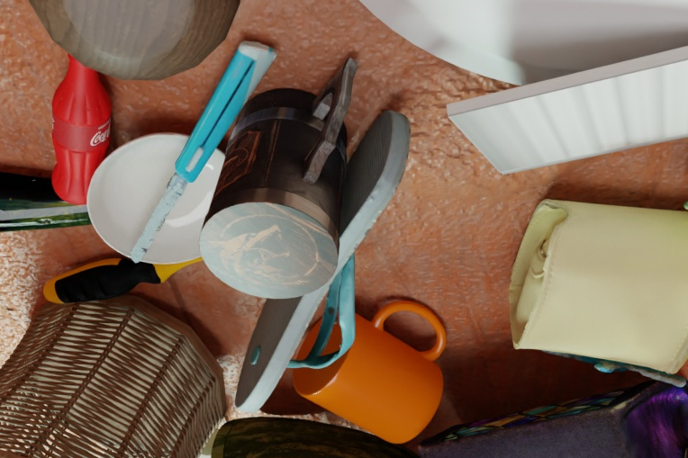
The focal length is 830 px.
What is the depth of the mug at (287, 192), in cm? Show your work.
Opposite edges: (352, 58), (231, 287)
Real size across the line of sight: about 15.5 cm
Size in pixels = sqrt((352 - 231)^2 + (287 - 58)^2) = 259 px
Distance from the camera = focal length * real size / size in pixels = 830 * 15.5 / 259 = 49.7 cm
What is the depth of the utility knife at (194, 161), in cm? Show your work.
Opposite edges: (263, 44), (128, 255)
Real size across the line of sight: about 16.0 cm
Size in pixels = sqrt((263 - 128)^2 + (255 - 44)^2) = 250 px
Distance from the camera = focal length * real size / size in pixels = 830 * 16.0 / 250 = 53.1 cm
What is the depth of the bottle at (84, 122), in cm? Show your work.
Opposite edges: (75, 58), (75, 204)
Real size across the line of sight: about 9.3 cm
Size in pixels = 204 - 58 = 146 px
Distance from the camera = focal length * real size / size in pixels = 830 * 9.3 / 146 = 52.9 cm
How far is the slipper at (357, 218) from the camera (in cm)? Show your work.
Opposite edges: (405, 117), (238, 406)
Real size across the line of sight: about 23.5 cm
Size in pixels = sqrt((405 - 238)^2 + (406 - 117)^2) = 334 px
Distance from the camera = focal length * real size / size in pixels = 830 * 23.5 / 334 = 58.4 cm
